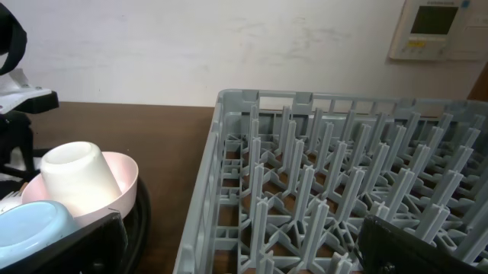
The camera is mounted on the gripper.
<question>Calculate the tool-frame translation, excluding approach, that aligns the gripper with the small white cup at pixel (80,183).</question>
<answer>17.4 cm left, 8.4 cm down.</answer>
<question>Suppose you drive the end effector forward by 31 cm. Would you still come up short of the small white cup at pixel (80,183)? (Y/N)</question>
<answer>N.</answer>
